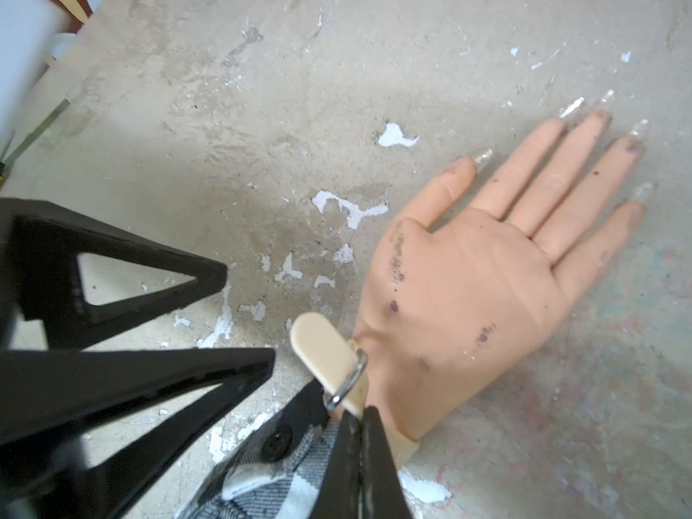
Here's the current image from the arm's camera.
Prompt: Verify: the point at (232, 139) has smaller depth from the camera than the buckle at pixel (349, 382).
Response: no

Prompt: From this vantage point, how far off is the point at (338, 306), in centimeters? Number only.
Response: 20.1

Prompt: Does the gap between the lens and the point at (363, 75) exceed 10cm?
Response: yes

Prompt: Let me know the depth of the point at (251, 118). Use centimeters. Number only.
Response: 28.6

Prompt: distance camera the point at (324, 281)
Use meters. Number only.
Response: 0.210

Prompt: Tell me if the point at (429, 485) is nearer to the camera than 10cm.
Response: no

